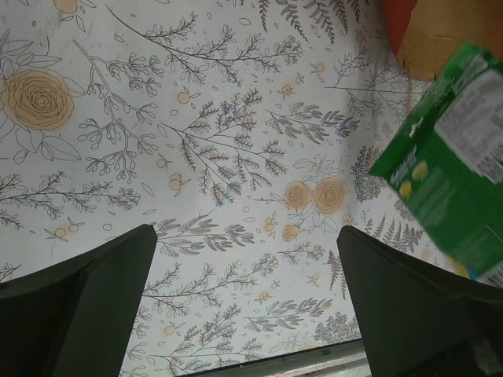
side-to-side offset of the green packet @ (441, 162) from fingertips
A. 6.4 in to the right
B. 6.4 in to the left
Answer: A
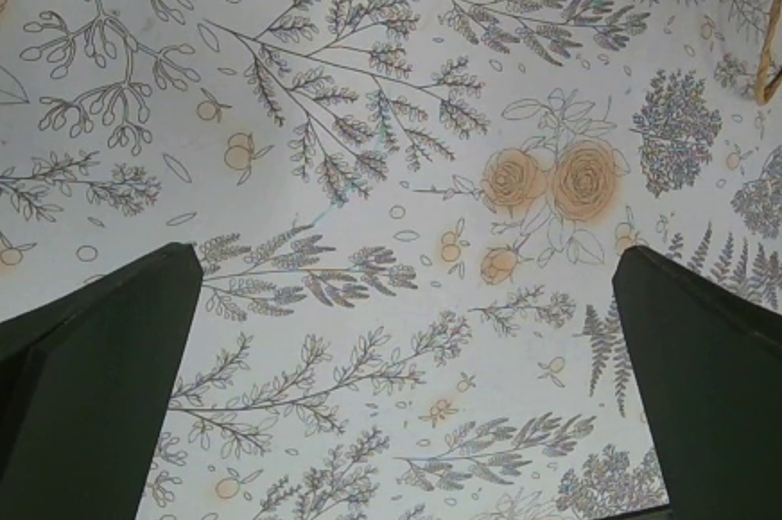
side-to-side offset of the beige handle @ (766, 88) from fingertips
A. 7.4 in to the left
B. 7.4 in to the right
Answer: B
